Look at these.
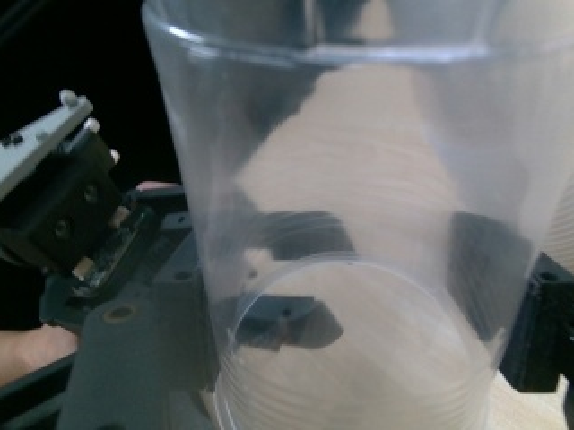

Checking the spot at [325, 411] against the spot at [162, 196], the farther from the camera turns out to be the spot at [162, 196].
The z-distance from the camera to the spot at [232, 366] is 3 inches.
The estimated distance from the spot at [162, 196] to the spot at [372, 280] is 6 inches.
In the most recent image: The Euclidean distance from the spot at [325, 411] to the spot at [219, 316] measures 1 inch.
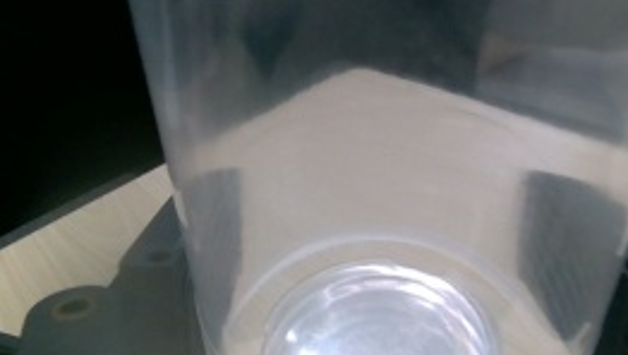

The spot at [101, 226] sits 19 inches from the camera.
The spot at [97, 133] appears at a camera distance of 28 inches.
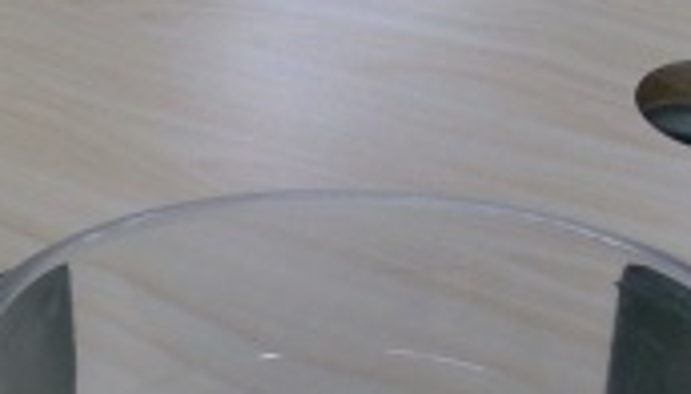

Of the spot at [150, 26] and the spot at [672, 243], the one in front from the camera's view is the spot at [672, 243].
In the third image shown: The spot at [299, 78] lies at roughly 12 inches from the camera.
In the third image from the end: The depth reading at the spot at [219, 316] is 3 inches.
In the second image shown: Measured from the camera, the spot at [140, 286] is 3 inches away.
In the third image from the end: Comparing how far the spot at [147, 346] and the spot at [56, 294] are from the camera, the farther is the spot at [56, 294].
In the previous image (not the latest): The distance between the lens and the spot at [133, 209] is 19 inches.
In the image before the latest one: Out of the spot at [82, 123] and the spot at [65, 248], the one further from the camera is the spot at [82, 123].
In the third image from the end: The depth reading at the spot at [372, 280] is 3 inches.
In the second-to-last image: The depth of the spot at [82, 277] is 16 inches.
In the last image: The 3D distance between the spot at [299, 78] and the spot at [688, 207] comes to 5 inches.
